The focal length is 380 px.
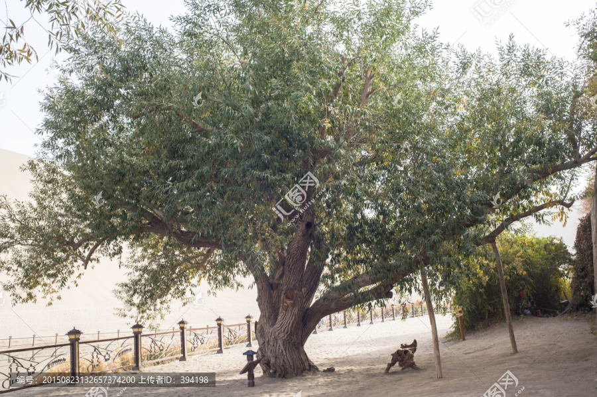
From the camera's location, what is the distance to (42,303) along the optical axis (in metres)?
55.2

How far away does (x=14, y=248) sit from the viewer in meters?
10.8

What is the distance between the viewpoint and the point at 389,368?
9570 millimetres

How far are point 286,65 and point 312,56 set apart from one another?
0.61 metres

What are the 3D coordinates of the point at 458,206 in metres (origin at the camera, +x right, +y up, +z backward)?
(3.02, -0.15, -7.25)

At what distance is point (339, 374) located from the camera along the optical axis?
33.0 ft

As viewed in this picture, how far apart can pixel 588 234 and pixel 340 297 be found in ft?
25.6

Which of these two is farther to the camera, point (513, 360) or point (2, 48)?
point (513, 360)

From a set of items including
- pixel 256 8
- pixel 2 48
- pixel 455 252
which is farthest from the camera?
pixel 256 8

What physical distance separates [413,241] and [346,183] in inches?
66.4

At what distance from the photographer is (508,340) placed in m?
11.5

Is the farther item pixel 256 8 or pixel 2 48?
pixel 256 8

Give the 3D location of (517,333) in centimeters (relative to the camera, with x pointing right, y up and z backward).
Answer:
(684, -423, -1199)

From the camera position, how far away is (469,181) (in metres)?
7.57

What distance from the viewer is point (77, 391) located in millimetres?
9117

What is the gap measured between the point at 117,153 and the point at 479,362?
33.3 feet

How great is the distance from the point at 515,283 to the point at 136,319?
13248mm

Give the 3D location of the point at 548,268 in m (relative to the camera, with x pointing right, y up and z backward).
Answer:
(9.21, -2.59, -14.13)

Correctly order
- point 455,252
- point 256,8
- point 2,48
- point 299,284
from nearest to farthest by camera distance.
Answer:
point 2,48 < point 455,252 < point 256,8 < point 299,284

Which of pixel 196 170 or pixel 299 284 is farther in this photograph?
pixel 299 284

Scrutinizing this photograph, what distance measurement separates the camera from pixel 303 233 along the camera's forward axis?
9.45 meters

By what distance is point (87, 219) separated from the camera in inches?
367

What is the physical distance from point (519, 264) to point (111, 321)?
5003 cm
